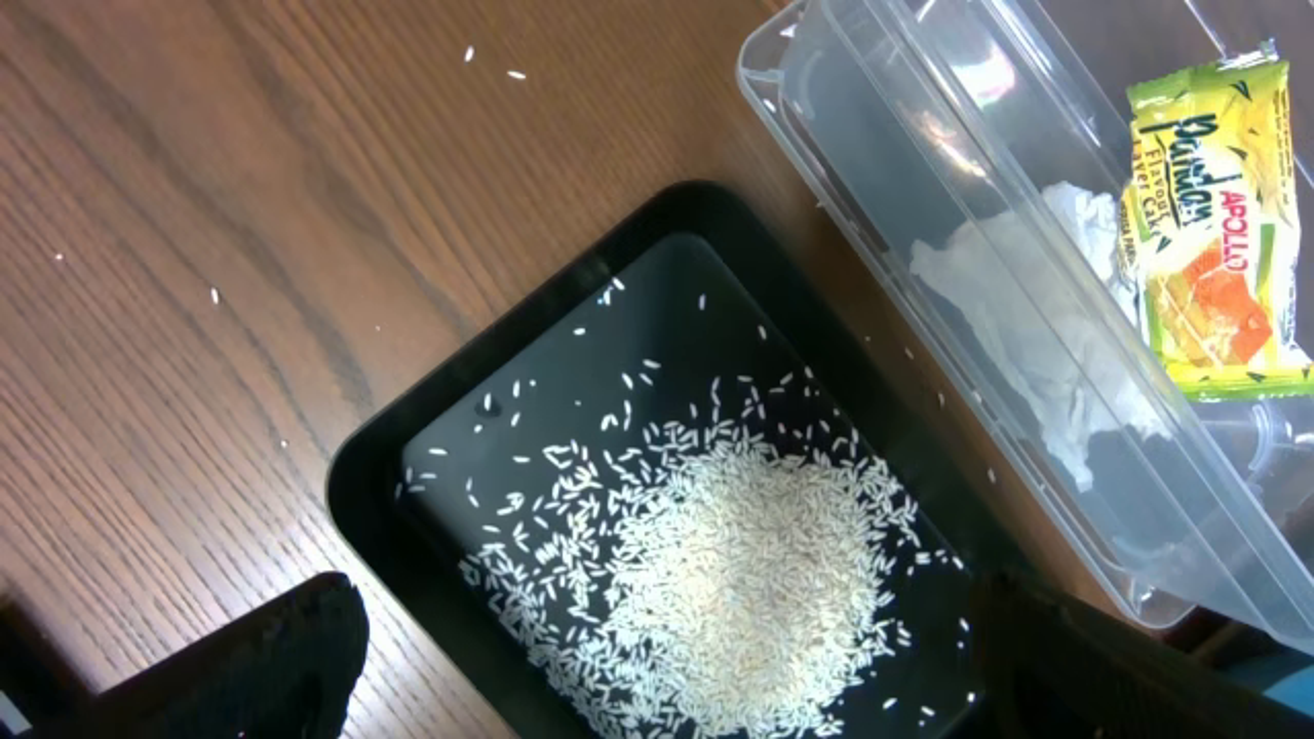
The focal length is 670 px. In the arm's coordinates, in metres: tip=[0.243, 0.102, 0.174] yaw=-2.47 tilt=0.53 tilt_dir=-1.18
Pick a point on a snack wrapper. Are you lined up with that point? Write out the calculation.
Snack wrapper: pixel (1212, 222)
Going straight down, the gripper lands at: (588, 475)
Error right in the image ≈ 0.237 m
Error up in the image ≈ 0.102 m
Image right, in the arm's axes = (cos(yaw), sin(yaw)) = (cos(-2.47), sin(-2.47)) = (-0.783, -0.622)
Image up, in the arm's axes = (-sin(yaw), cos(yaw)) = (0.622, -0.783)
Move = error right × image right + error up × image up = 0.237 × (-0.783, -0.622) + 0.102 × (0.622, -0.783) = (-0.122, -0.227) m
Target = tip + move = (0.243, 0.102) + (-0.122, -0.227) = (0.121, -0.125) m
Length of the move = √((-0.122)² + (-0.227)²) = 0.258 m
Lined up (within 0.02 m)? 0.258 ≥ 0.02, so no
